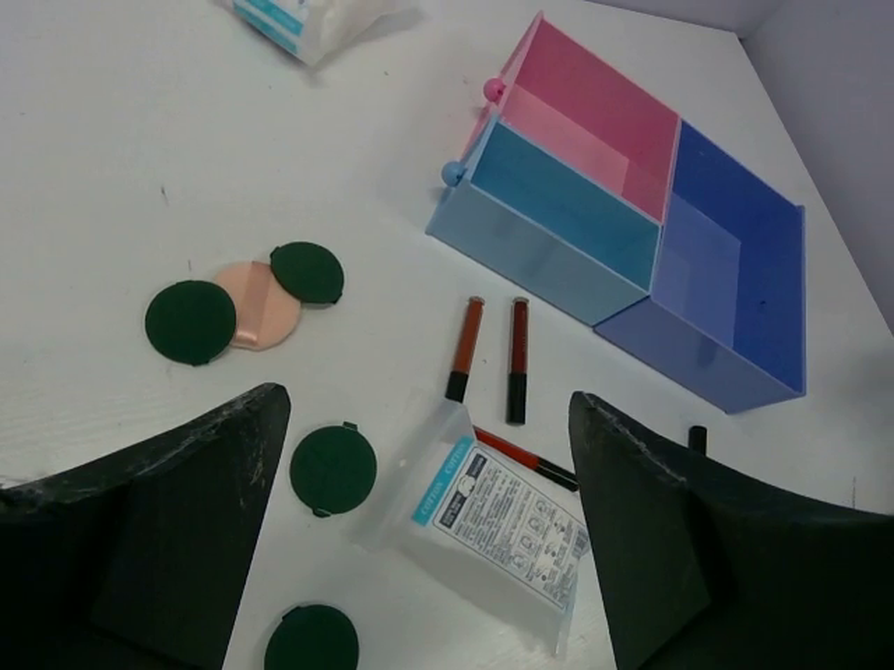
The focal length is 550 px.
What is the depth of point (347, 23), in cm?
44.6
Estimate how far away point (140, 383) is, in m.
0.312
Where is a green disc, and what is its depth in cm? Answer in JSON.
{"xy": [190, 317], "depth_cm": 32.8}
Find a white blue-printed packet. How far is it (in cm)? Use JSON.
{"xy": [467, 512], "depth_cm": 32.4}
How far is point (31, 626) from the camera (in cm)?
6.4
